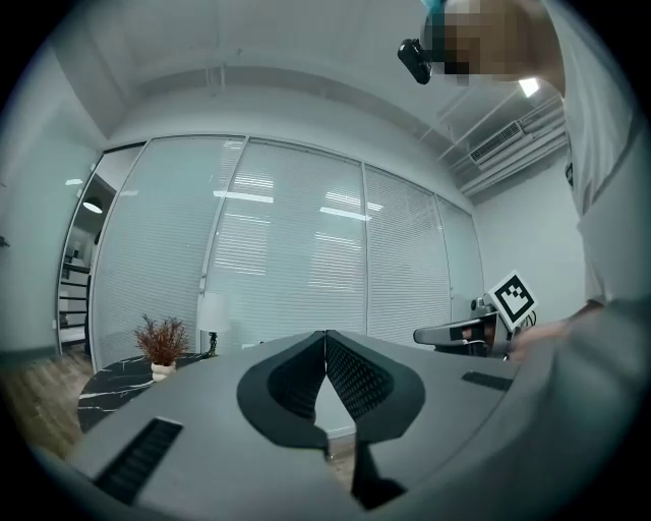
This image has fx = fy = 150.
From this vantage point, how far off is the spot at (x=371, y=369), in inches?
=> about 2.5 in
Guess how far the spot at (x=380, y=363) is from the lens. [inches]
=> about 2.4 in
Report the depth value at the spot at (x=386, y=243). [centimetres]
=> about 123.0 cm
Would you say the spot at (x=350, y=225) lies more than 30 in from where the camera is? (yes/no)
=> yes
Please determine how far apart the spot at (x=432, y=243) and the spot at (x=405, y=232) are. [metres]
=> about 0.425 m
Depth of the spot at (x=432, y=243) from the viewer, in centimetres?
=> about 144.6 cm
